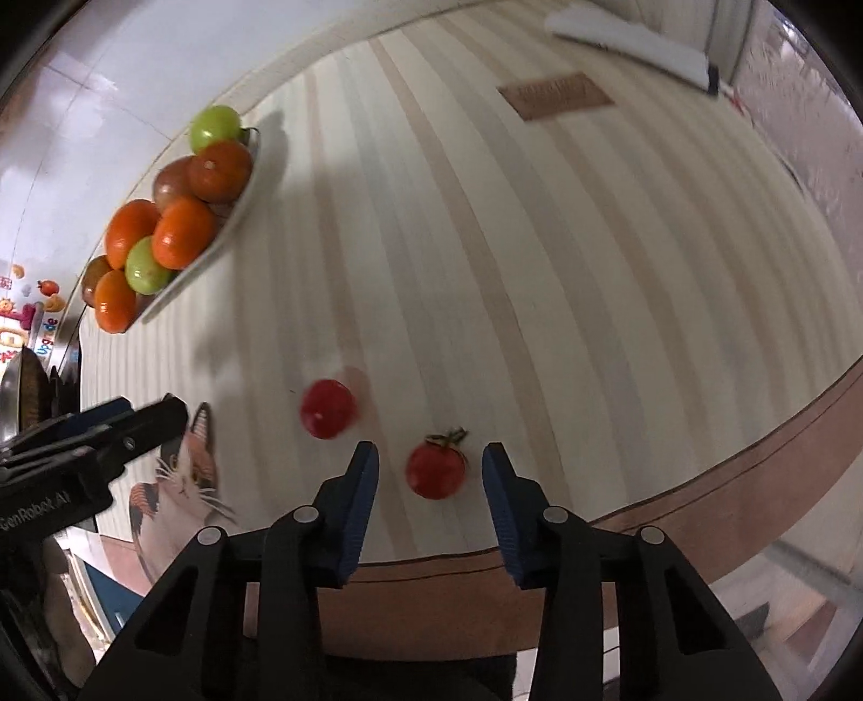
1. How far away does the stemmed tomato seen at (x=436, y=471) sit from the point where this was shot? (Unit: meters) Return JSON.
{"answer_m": 0.143}
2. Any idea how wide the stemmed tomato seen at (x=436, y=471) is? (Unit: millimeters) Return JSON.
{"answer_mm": 28}
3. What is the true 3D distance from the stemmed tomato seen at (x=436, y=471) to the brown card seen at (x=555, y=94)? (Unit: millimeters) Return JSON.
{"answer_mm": 255}
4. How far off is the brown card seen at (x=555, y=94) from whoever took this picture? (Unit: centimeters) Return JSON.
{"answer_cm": 16.4}
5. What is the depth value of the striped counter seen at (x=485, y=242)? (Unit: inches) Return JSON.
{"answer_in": 6.5}
